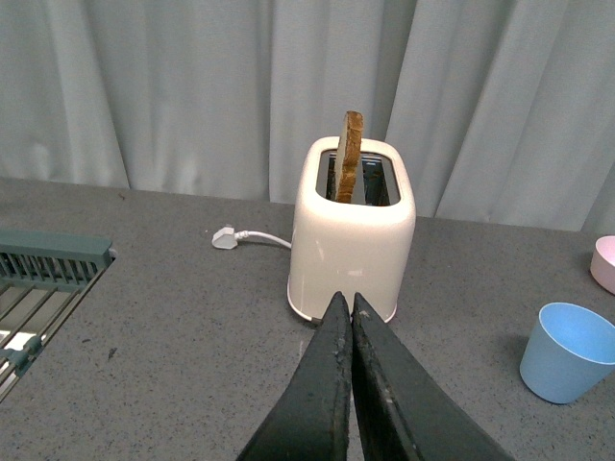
Along the viewing direction, how far away is the spot at pixel (233, 75)?
[A] 23.9 inches
[B] 12.7 inches
[C] 45.2 inches
Answer: A
What is the distance between the camera and the spot at pixel (122, 85)?
[A] 25.3 inches
[B] 12.4 inches
Answer: A
Depth estimate for the spot at pixel (62, 207), please.
[A] 26.5 inches
[B] 15.6 inches
Answer: A
